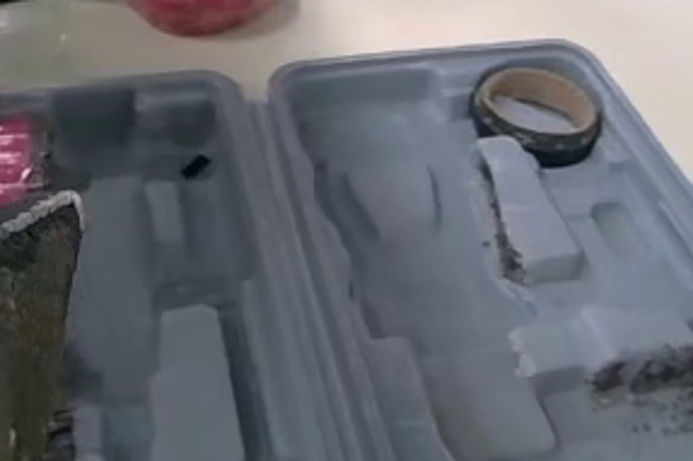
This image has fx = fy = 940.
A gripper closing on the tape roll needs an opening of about 43 millimetres.
